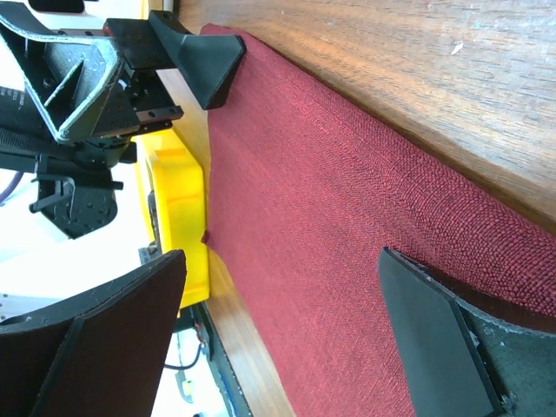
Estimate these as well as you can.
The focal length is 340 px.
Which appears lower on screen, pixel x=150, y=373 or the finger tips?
Pixel x=150, y=373

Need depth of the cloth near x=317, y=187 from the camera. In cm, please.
19.6

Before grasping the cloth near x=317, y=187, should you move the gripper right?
Yep

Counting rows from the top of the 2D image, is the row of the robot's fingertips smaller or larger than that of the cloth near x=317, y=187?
Larger

